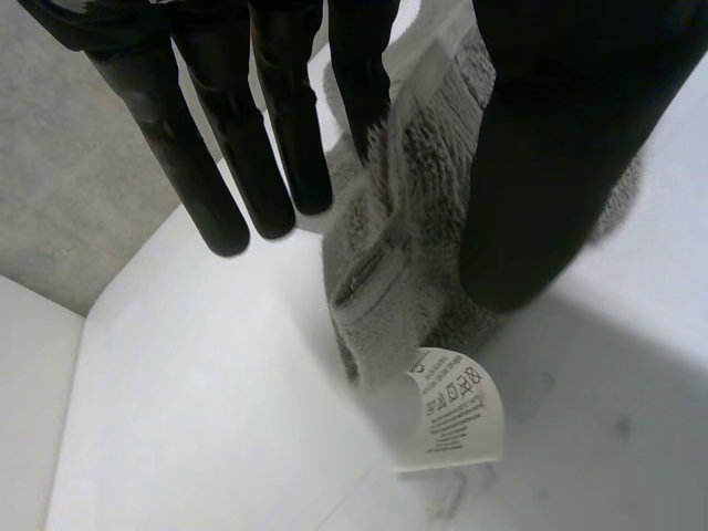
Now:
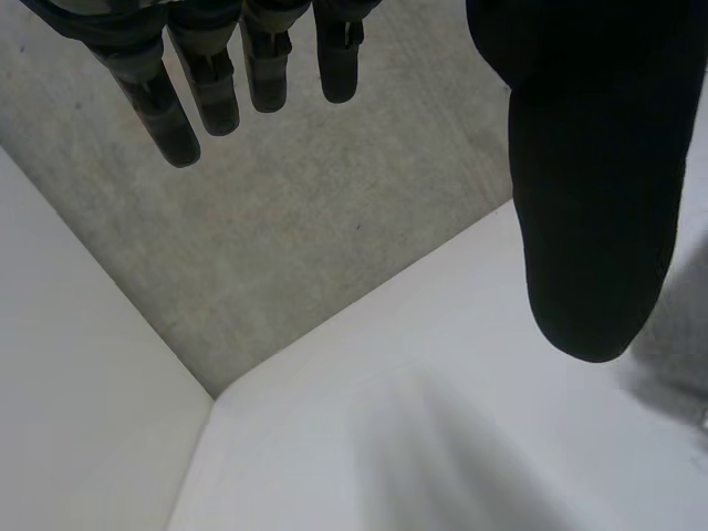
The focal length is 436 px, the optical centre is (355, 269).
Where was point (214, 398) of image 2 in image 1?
[84, 316]
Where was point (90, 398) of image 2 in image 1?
out of view
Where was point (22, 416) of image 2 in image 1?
out of view
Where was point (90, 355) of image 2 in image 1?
out of view
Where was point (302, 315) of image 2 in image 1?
[159, 195]
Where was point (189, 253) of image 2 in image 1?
out of view
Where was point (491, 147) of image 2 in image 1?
out of view
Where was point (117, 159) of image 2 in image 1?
out of view
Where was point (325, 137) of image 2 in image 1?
out of view
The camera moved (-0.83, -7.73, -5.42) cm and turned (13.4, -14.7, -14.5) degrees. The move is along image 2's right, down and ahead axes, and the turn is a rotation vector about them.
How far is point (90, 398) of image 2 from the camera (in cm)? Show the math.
Match in image 1: out of view, so can't triangulate
Depth by eye ≈ 47.2 cm
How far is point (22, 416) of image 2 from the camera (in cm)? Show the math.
Match in image 1: out of view, so can't triangulate
Depth by eye ≈ 38.8 cm
